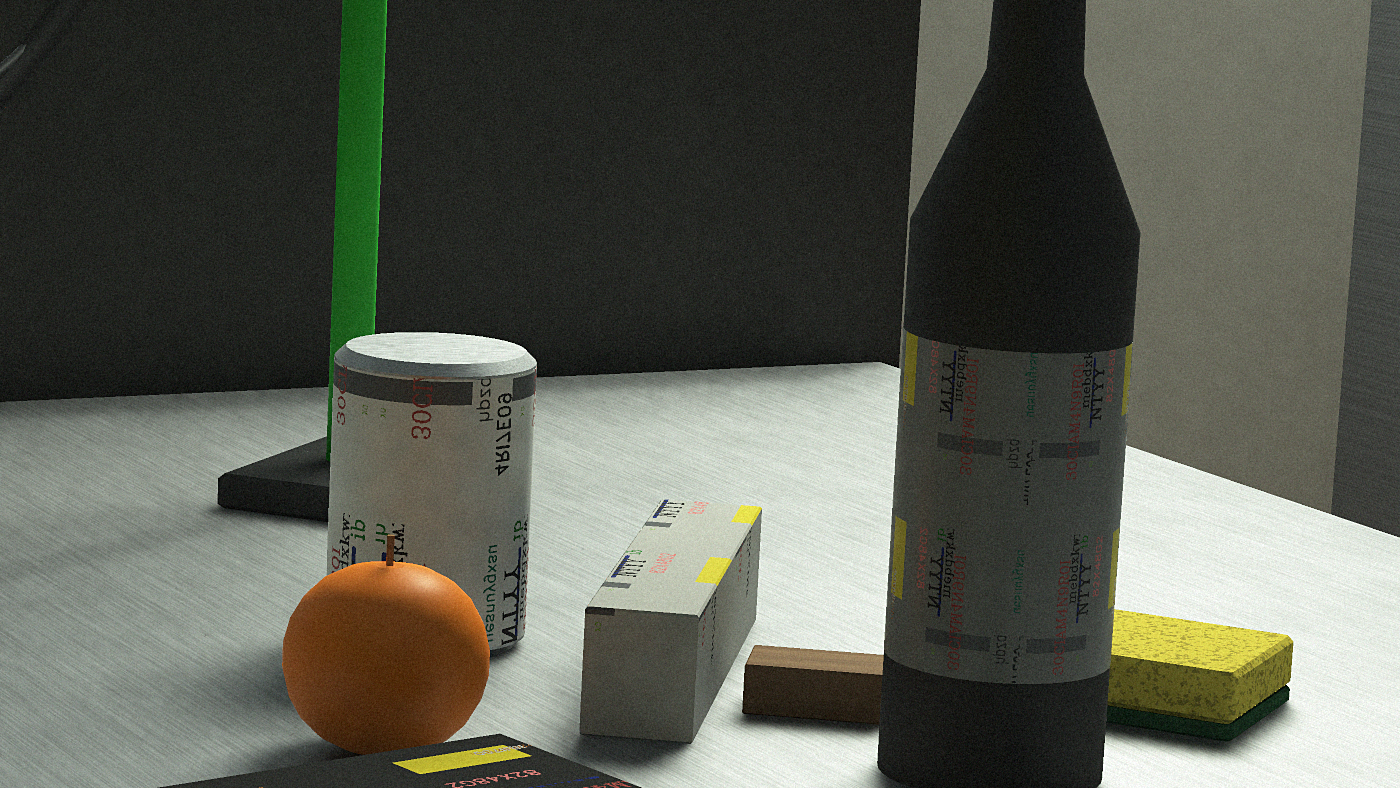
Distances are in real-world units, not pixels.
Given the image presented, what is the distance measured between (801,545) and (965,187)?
1.371ft

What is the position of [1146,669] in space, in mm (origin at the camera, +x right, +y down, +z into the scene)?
(157, 97, 1508)

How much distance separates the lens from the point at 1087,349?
1.387 m

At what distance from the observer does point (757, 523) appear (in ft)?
5.320

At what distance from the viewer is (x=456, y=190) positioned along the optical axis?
2097 mm

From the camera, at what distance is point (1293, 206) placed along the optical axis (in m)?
4.827

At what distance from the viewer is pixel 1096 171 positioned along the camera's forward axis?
4.556 ft

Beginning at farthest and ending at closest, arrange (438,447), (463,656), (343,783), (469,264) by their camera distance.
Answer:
(469,264)
(438,447)
(463,656)
(343,783)

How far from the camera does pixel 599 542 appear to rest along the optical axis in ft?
5.799

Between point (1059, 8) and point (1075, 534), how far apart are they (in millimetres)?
171

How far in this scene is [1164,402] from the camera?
16.215ft

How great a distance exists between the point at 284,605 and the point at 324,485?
0.156 metres

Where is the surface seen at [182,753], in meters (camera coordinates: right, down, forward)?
(-0.171, 0.119, 1.415)

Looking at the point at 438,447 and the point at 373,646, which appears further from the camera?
the point at 438,447

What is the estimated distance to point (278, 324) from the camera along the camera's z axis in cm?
206.4

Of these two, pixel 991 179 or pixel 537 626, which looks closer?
pixel 991 179

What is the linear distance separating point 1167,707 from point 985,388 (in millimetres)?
180
